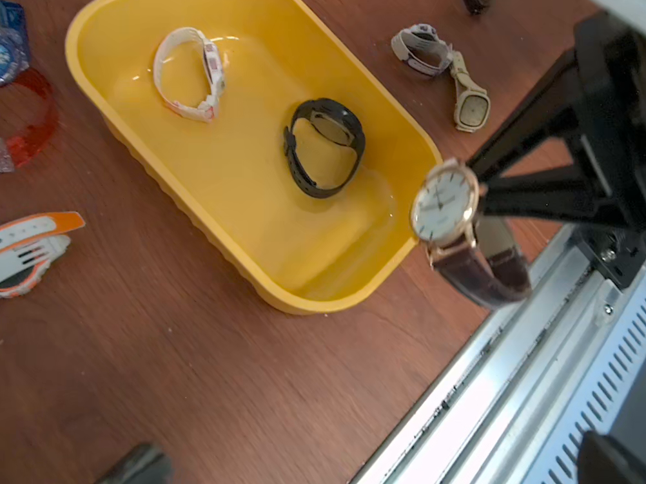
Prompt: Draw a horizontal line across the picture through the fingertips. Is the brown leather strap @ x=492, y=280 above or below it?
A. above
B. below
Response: A

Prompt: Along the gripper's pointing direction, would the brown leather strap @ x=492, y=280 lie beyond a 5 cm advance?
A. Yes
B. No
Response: A

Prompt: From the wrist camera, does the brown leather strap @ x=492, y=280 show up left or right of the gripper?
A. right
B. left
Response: A

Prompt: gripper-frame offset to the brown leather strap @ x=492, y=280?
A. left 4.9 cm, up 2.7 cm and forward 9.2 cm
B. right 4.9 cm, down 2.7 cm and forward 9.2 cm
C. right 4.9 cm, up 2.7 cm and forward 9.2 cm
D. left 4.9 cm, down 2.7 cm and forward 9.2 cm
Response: B

